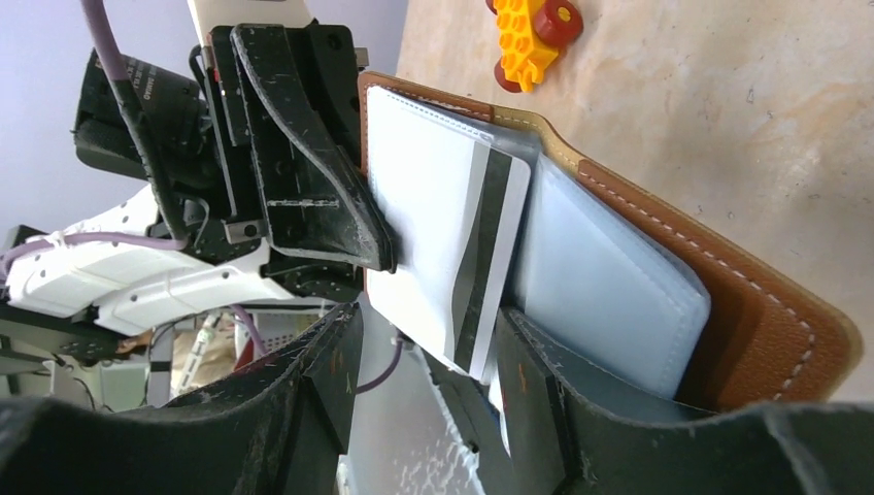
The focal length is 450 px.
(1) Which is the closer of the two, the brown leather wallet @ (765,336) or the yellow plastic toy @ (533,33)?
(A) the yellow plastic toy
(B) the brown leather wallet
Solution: (B)
